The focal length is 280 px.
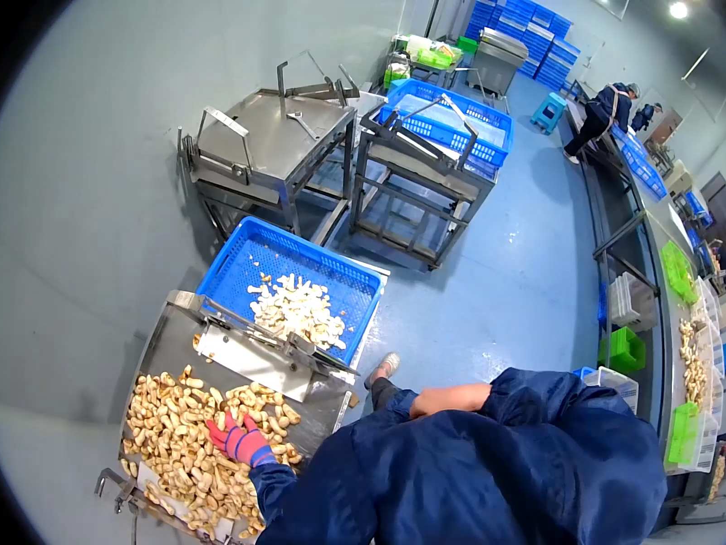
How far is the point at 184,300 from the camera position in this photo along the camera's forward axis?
1.420 ft

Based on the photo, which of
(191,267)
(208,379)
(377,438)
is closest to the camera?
(377,438)

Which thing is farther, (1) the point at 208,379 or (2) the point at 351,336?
(2) the point at 351,336

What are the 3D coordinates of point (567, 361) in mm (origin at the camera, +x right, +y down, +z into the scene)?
(1311, 564, 1377)

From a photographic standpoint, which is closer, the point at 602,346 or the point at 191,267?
the point at 191,267

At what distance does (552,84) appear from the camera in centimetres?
498.1

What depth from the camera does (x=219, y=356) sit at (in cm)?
61.0

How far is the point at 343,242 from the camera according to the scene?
1.57 m

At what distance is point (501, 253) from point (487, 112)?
963 millimetres

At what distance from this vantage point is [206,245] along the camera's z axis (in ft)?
4.27

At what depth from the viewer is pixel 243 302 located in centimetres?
91.0

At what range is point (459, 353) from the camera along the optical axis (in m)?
1.40

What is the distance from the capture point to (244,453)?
472 millimetres

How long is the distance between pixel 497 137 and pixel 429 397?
4.235 feet

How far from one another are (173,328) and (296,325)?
37.4cm

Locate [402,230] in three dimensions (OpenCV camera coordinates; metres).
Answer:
(0.241, -0.262, 1.701)

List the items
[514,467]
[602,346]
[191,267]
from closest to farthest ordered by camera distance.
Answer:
[514,467]
[191,267]
[602,346]

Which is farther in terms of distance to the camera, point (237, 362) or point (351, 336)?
point (351, 336)

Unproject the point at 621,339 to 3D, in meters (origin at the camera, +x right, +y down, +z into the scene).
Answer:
(1.683, 0.415, 1.204)

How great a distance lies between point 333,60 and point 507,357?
2356mm

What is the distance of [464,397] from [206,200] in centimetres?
134.4

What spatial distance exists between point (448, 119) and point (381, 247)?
80.9 cm

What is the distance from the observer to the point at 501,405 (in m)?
0.30
